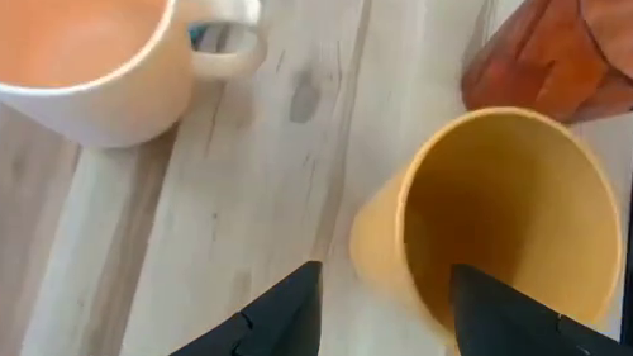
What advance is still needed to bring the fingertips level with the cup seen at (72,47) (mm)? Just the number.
139
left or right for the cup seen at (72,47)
left
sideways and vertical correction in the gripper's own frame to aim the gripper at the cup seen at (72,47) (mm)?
164 left and 64 up
